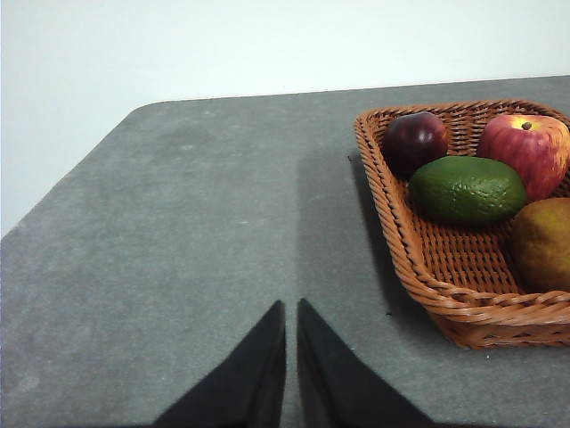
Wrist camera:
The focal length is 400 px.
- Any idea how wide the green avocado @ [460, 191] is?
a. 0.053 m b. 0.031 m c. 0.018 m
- a. 0.053 m
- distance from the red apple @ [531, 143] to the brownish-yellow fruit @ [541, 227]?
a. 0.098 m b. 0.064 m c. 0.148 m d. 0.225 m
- a. 0.098 m
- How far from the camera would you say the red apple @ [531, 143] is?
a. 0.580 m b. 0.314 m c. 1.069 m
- b. 0.314 m
